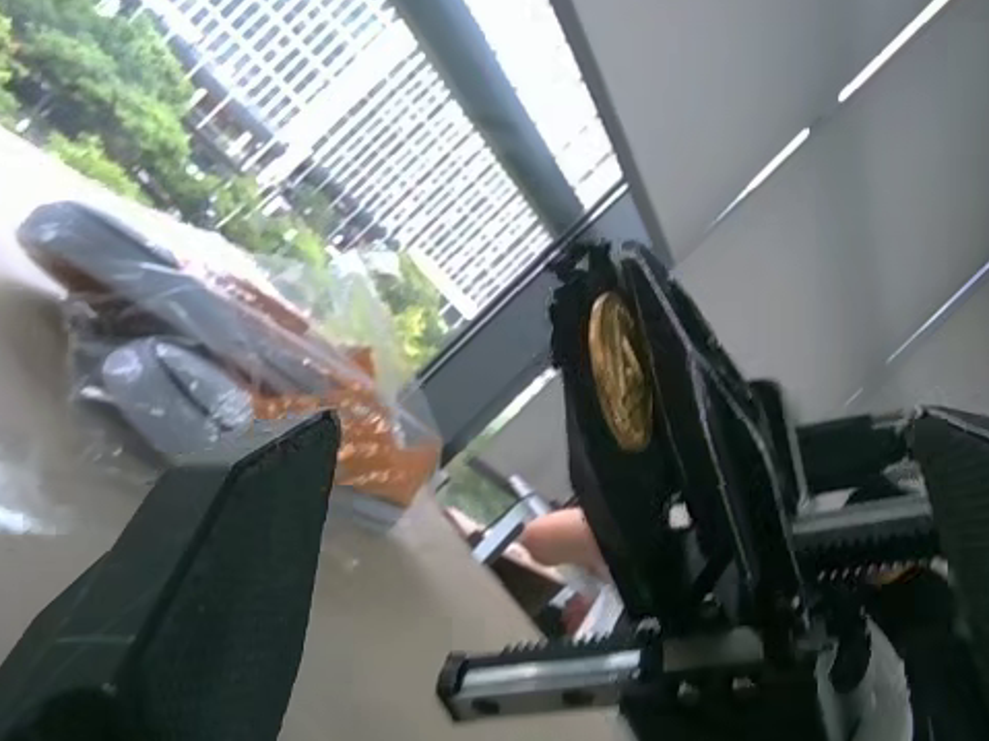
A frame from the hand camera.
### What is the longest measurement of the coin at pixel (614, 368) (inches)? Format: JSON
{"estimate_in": 1.1}

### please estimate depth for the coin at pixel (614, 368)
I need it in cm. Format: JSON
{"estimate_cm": 12.8}

